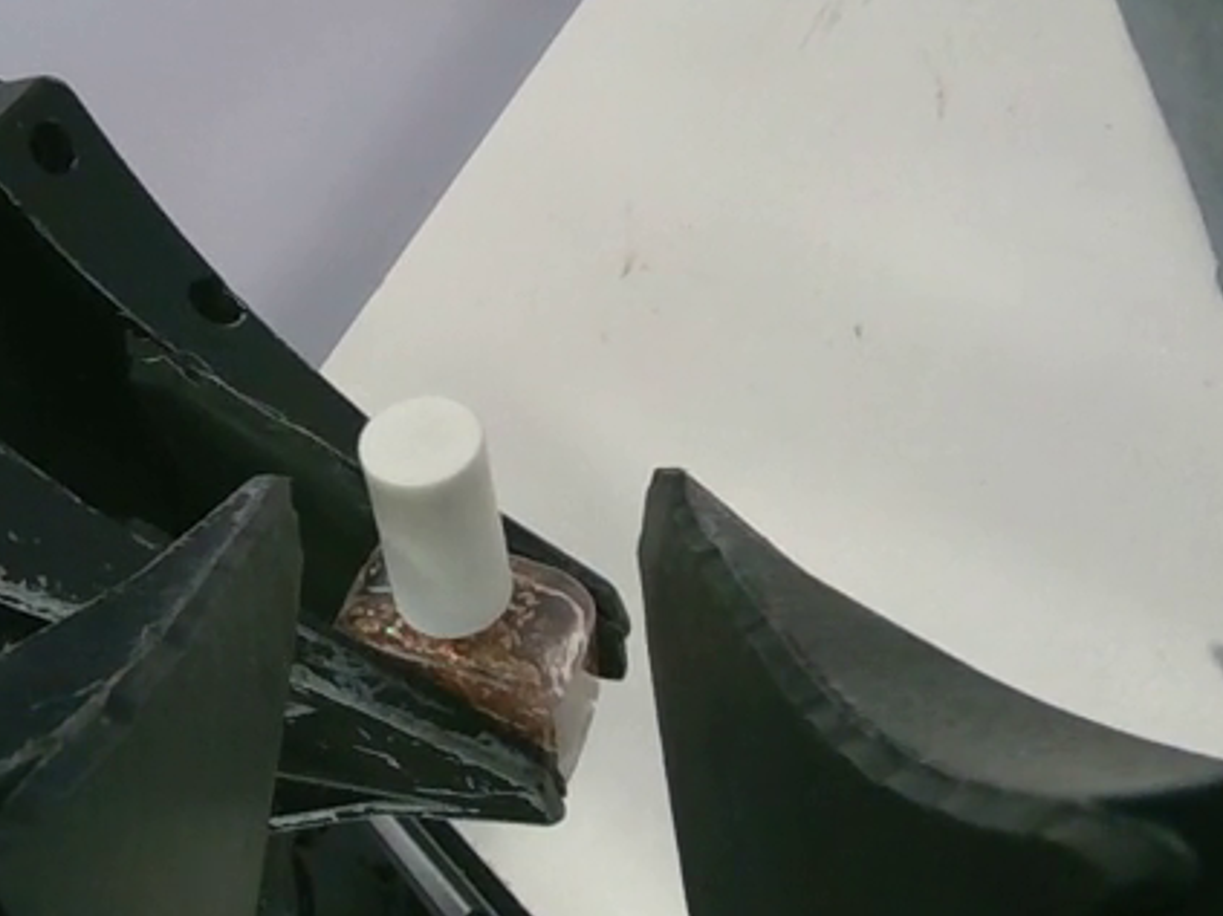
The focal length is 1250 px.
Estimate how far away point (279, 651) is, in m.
0.13
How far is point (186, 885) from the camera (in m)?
0.09
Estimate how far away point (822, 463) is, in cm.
50.6
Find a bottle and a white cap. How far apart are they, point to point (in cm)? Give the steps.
Bottle: pixel (475, 616), depth ~ 16.2 cm
White cap: pixel (423, 446), depth ~ 14.8 cm
Difference in the image plane ~ 2.4 cm
Depth difference = 16.2 - 14.8 = 1.4 cm
Total distance = sqrt(difference in the image plane**2 + depth difference**2) = sqrt(2.4**2 + 1.4**2) = 2.8 cm
